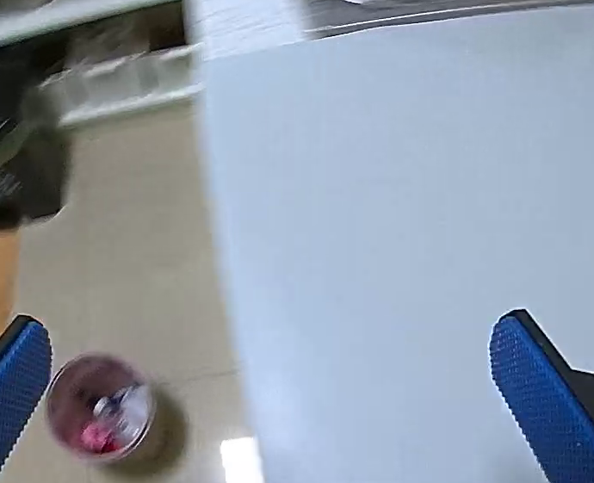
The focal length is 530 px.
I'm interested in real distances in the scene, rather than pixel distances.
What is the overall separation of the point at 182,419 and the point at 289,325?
34.65 inches

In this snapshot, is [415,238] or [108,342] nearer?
[415,238]

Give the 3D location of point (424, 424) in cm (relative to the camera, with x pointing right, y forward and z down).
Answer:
(6.4, 25.0, 9.3)

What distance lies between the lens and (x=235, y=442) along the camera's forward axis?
103.3 cm

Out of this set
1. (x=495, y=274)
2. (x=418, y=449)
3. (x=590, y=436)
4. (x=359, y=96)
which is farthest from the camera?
(x=359, y=96)

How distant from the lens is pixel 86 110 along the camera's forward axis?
4.646ft

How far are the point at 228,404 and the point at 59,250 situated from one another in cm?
60.7

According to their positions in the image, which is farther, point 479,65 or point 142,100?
point 142,100

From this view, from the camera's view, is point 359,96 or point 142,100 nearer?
point 359,96

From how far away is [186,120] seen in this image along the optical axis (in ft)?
4.92

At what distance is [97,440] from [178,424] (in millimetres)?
175

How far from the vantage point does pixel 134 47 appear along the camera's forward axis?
1366 mm

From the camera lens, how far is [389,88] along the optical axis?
1.206 feet

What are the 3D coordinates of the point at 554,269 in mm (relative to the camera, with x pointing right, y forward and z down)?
(152, 287, 20)

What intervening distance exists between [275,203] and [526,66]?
23.0 cm

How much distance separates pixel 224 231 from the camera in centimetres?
31.4

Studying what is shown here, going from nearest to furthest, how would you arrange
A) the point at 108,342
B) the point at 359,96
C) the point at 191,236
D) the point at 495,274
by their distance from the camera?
the point at 495,274, the point at 359,96, the point at 108,342, the point at 191,236

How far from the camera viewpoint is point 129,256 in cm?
127.3

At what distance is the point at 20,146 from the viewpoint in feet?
3.66

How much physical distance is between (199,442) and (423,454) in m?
0.89

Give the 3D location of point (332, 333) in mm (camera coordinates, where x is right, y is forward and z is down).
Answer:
(19, 278, 49)

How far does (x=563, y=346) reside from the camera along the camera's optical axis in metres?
0.26

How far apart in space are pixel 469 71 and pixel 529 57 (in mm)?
59
